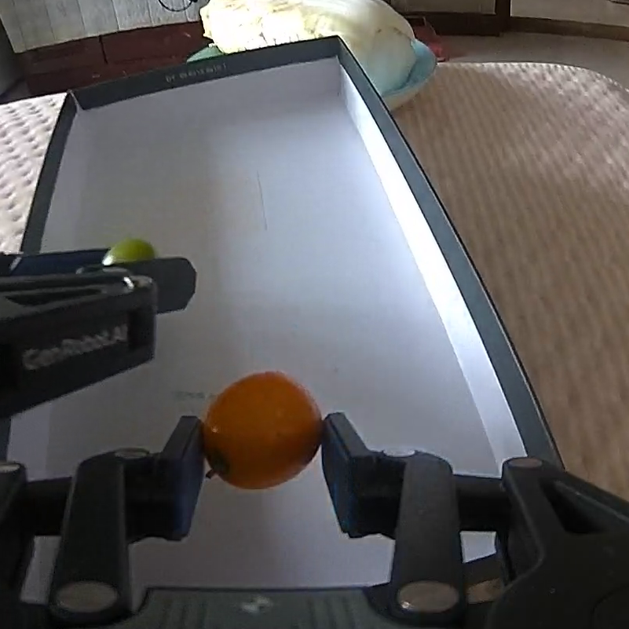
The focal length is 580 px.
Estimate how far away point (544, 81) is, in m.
0.447
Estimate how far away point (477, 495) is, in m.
0.084
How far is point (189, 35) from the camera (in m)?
1.711
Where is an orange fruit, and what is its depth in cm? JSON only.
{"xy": [260, 429], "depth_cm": 13.0}
